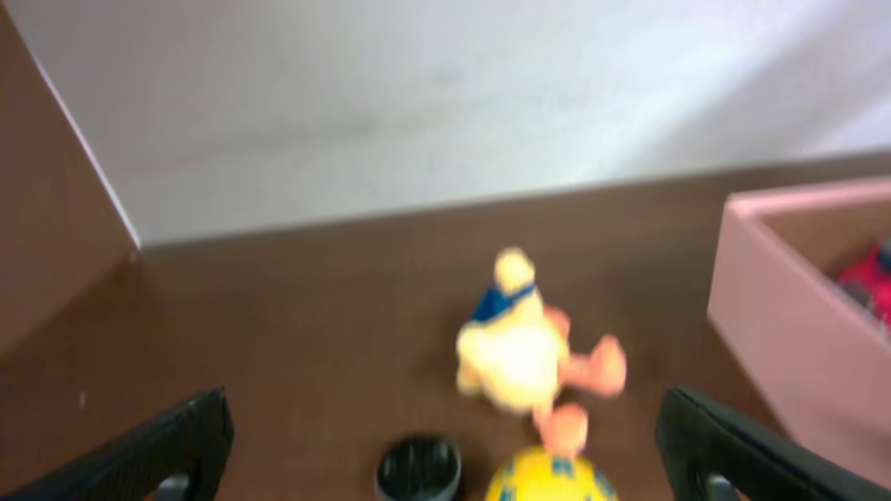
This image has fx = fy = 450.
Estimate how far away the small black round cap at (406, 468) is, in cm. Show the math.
Real size ≈ 5.0 cm
Opposite edges: (377, 468), (460, 468)
Size in the image = 460 - 377 = 83 px
Depth = focal length * real size / size in the image = 450 * 5.0 / 83 = 27.1 cm
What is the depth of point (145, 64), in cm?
57.4
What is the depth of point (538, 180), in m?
0.619
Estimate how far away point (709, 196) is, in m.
0.541
